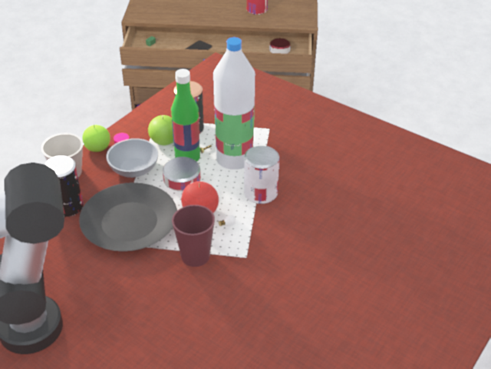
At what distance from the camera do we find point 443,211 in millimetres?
1571

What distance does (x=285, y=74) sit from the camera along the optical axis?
118.84 inches

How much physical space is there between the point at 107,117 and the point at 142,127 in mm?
1577

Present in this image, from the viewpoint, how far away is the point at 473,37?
385.2 centimetres

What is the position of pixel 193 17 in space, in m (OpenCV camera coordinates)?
(-0.213, -0.687, 2.982)

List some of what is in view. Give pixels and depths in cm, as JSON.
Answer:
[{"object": "plate", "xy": [127, 217], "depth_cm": 154.4}]

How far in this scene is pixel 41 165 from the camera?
115.0 centimetres

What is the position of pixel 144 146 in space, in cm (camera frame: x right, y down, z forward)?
(-23.5, -8.8, 168.5)

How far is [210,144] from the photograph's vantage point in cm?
171.8

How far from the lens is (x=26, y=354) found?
1.290 metres

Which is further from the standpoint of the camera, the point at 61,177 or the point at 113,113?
the point at 113,113

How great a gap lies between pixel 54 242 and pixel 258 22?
1.714 meters

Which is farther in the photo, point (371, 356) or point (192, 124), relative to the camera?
point (192, 124)

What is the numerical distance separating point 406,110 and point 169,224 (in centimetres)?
210.4

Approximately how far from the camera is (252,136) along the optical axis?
1.639 meters

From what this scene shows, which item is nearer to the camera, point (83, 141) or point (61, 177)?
point (61, 177)

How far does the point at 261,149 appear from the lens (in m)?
1.548

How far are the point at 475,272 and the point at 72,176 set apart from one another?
83.6 centimetres
